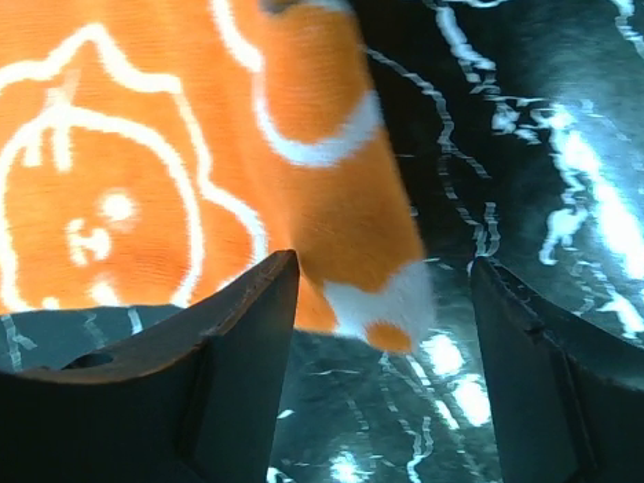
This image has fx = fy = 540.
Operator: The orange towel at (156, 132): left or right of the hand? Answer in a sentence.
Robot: In this image, the orange towel at (156, 132) sits on the gripper's left.
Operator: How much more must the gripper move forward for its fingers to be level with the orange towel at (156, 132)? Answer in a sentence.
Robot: The remaining forward travel before the fingers are even with the orange towel at (156, 132) is 6.1 cm.
